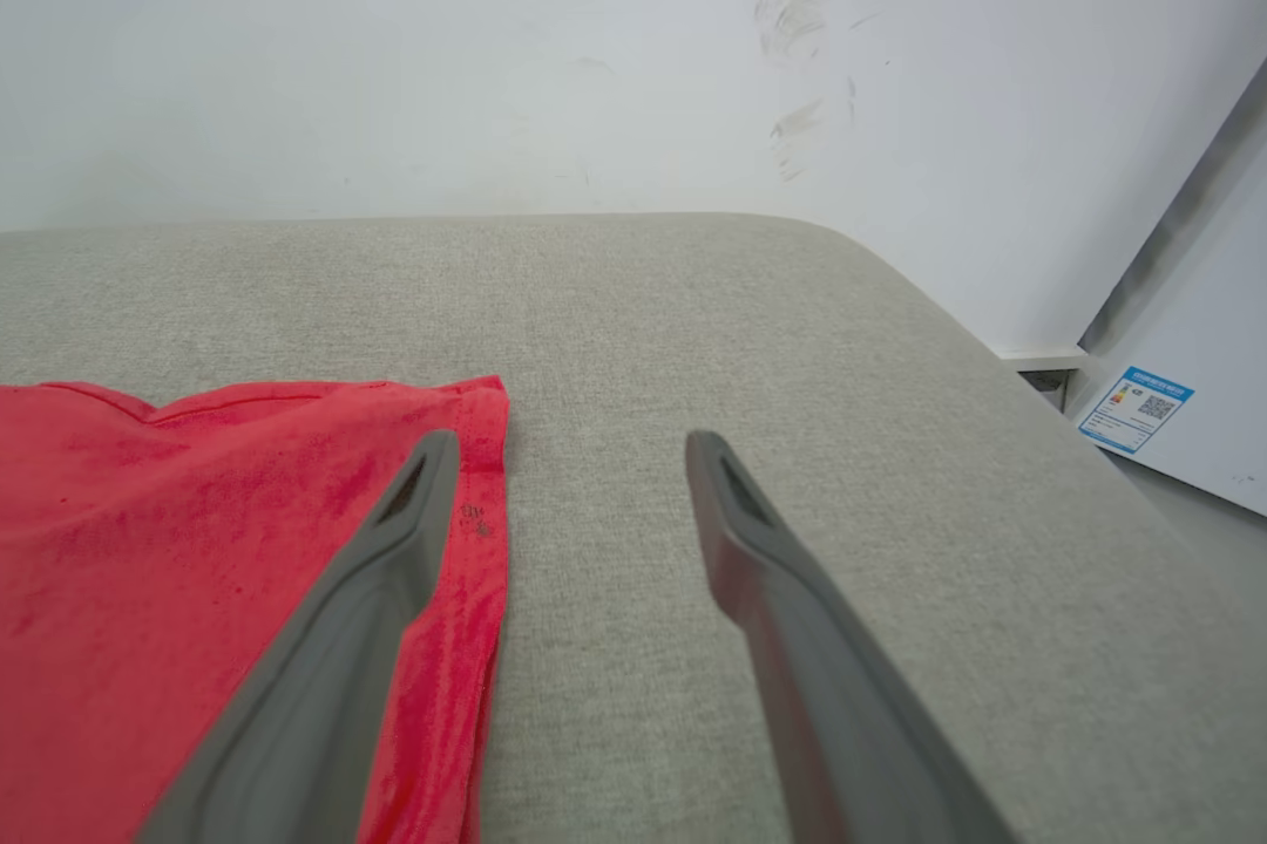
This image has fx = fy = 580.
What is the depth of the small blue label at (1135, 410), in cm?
77.3
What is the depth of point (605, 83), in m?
0.519
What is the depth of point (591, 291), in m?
0.307
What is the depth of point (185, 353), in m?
0.251
